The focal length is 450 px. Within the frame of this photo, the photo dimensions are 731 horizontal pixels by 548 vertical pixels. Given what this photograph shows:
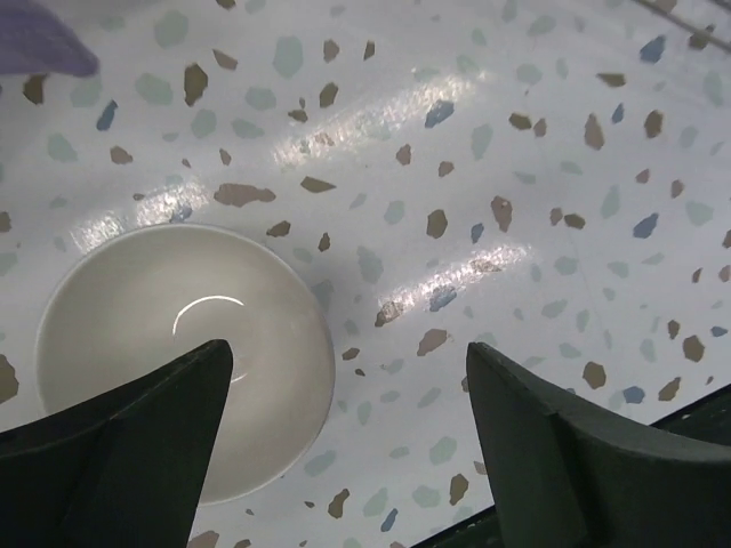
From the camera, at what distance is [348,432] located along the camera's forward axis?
259 mm

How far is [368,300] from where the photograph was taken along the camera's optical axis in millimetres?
252

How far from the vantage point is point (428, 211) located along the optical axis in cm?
25.1

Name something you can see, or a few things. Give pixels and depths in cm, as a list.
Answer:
- white bowl (171,343): 23.9 cm
- speckled table (537,160): 25.6 cm

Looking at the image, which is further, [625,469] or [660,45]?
[660,45]

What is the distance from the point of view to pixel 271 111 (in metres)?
0.232

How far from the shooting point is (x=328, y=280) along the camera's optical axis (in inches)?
9.72

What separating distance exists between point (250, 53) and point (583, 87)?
18.6 centimetres

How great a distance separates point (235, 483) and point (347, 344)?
9.2cm

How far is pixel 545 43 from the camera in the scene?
24.9 cm

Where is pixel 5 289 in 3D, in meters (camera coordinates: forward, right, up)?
(0.224, -0.187, -0.006)

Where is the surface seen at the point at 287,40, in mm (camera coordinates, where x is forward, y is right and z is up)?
(229, -44, 123)

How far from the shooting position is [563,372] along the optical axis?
0.275m

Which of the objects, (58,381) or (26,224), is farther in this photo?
(26,224)

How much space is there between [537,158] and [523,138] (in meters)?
0.014

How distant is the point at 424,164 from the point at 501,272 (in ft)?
0.253

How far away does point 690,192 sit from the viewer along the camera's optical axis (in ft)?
0.894

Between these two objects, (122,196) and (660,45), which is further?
(660,45)
